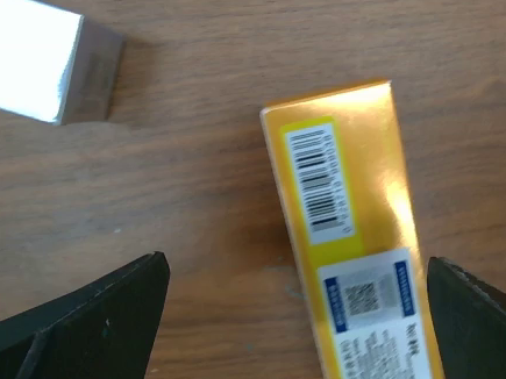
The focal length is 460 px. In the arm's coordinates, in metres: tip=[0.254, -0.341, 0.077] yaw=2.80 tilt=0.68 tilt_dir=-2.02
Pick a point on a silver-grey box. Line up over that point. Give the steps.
Silver-grey box: pixel (22, 56)
Spot straight below the gripper: (292, 249)
Error right in the picture ≈ -0.087 m
Error up in the picture ≈ 0.068 m
Picture right, in the arm's axes = (cos(yaw), sin(yaw)) = (cos(2.80), sin(2.80)) = (-0.942, 0.335)
Picture up, in the arm's axes = (-sin(yaw), cos(yaw)) = (-0.335, -0.942)
Move = error right × picture right + error up × picture up = -0.087 × (-0.942, 0.335) + 0.068 × (-0.335, -0.942) = (0.059, -0.093) m
Goal = tip + move = (0.254, -0.341) + (0.059, -0.093) = (0.313, -0.434) m
Length of the move = √(0.059² + (-0.093)²) = 0.110 m
Lined up to begin with (within 0.02 m)? 0.110 ≥ 0.02, so no
